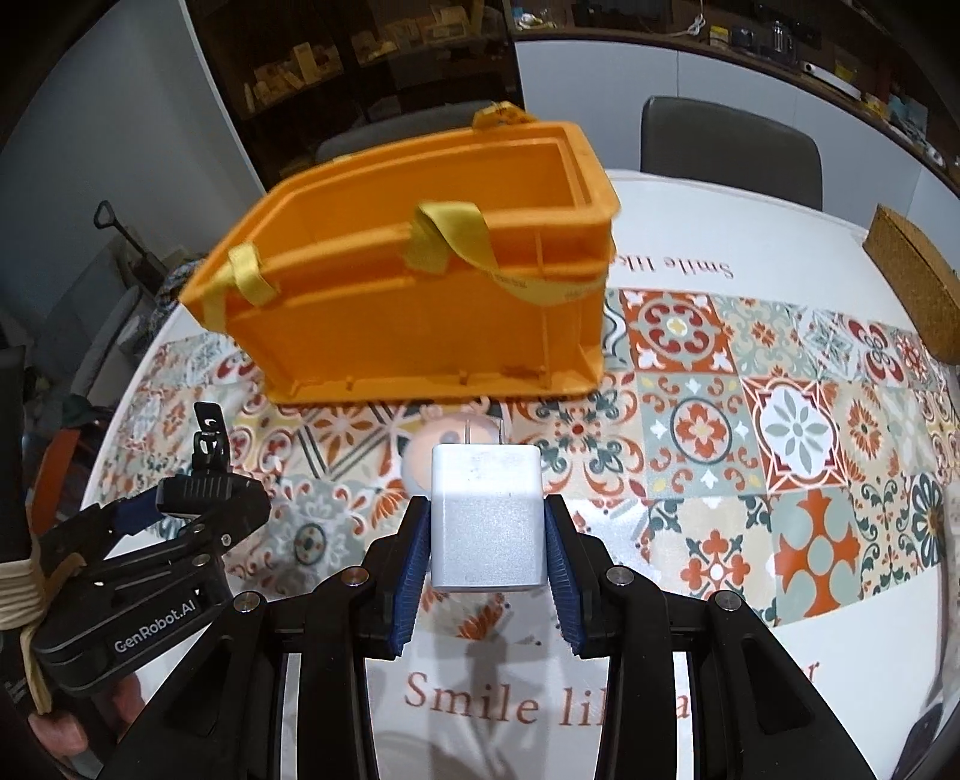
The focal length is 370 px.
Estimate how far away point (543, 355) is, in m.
0.242
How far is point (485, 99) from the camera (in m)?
0.856
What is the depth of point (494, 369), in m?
0.263
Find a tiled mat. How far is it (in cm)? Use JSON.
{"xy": [780, 420], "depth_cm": 22.2}
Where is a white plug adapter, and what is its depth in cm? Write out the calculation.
Location: (488, 510)
Opposite edges: (487, 443), (489, 592)
Span in the image = √((489 - 487)² + (592 - 443)²) = 149 px
Physical span ≈ 4.7 cm
Distance = focal length · physical span / span in the image = 370 · 4.7 / 149 = 11.7 cm
